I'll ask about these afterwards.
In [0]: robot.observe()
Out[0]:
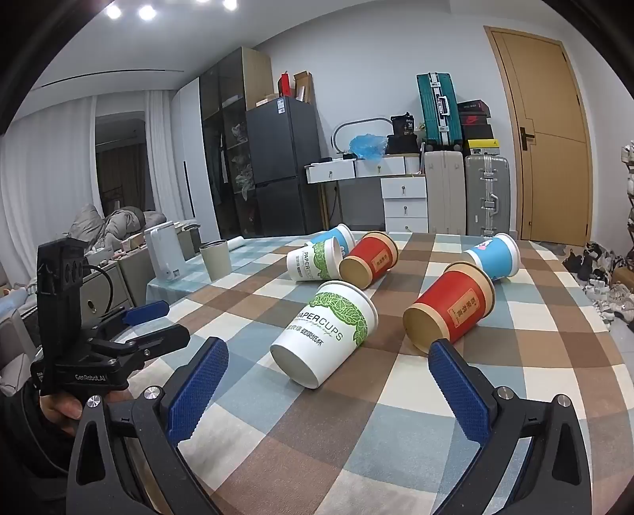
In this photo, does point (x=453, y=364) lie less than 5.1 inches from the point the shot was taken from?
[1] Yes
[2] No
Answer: [1]
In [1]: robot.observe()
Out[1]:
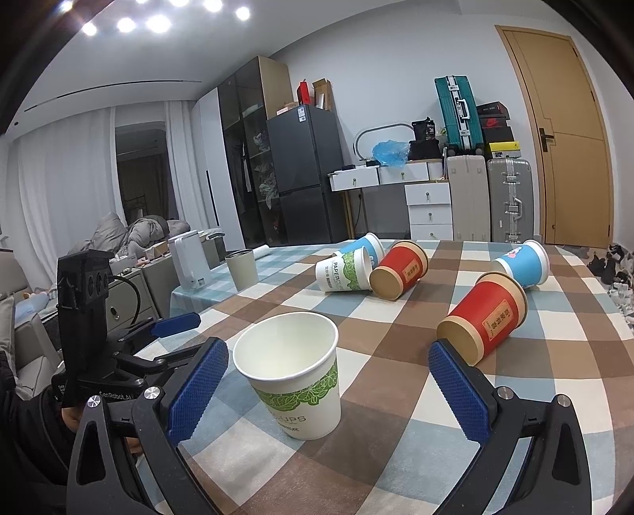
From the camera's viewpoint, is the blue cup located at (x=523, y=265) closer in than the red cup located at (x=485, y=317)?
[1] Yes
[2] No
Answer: [2]
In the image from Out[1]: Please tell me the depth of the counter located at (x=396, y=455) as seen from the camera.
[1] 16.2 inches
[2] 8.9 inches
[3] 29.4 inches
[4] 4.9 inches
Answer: [4]
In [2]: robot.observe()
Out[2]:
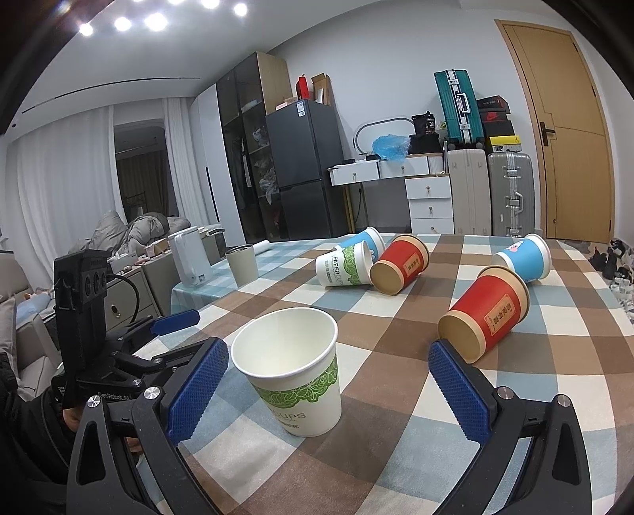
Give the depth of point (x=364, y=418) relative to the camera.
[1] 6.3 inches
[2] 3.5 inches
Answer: [1]
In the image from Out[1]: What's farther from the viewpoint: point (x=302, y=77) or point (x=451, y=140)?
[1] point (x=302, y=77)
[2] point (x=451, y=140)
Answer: [1]
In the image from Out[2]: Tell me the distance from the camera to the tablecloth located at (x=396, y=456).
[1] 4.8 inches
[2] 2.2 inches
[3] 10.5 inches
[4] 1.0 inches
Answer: [1]
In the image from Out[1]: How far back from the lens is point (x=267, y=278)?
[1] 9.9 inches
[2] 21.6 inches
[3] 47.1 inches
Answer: [2]
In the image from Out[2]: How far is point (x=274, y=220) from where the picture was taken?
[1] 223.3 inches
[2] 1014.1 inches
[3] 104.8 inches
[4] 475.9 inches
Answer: [3]
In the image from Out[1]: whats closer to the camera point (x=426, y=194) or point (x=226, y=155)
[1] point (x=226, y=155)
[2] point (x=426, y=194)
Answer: [2]
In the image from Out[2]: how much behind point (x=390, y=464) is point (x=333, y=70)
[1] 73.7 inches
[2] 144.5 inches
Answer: [1]
